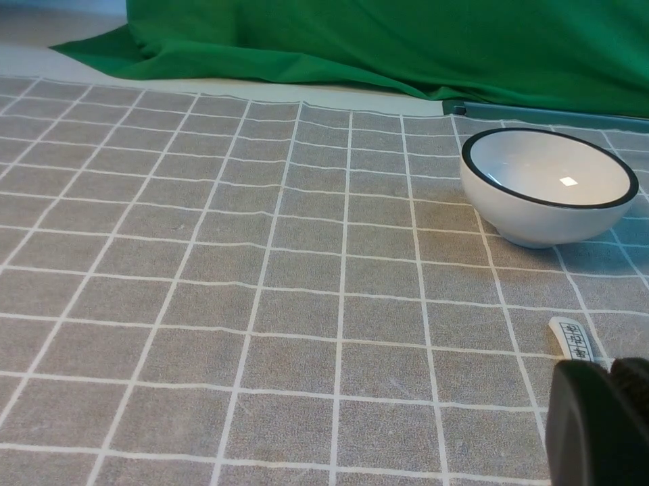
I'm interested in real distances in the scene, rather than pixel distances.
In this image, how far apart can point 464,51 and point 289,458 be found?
47.2cm

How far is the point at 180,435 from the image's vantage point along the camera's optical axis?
0.286 m

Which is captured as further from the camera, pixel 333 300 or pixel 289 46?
pixel 289 46

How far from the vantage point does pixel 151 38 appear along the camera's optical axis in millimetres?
665

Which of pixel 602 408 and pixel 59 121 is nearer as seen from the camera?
pixel 602 408

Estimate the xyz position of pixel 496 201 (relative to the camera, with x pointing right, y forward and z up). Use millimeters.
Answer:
(109, 381, 26)

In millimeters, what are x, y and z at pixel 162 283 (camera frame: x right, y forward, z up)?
(-97, 375, -24)

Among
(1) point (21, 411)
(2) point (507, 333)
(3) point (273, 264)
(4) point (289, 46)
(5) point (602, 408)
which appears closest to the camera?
(5) point (602, 408)

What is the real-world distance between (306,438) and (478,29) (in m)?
0.463

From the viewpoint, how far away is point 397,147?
21.29 inches

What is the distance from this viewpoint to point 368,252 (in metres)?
0.406

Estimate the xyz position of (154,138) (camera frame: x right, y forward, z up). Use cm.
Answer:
(-14.5, 53.6, 9.0)

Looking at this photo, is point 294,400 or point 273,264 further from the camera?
point 273,264

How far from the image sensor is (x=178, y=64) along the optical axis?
646 mm

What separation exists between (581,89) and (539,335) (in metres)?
0.376

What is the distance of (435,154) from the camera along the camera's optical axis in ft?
1.739

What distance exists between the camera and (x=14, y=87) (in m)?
0.608

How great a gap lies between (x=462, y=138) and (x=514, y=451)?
34.6 centimetres

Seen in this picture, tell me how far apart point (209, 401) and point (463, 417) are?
0.124 meters

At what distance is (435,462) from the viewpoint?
10.81 inches

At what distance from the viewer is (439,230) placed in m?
0.429

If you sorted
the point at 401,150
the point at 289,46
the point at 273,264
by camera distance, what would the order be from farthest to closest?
the point at 289,46 > the point at 401,150 > the point at 273,264

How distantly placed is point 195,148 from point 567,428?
46.0 cm
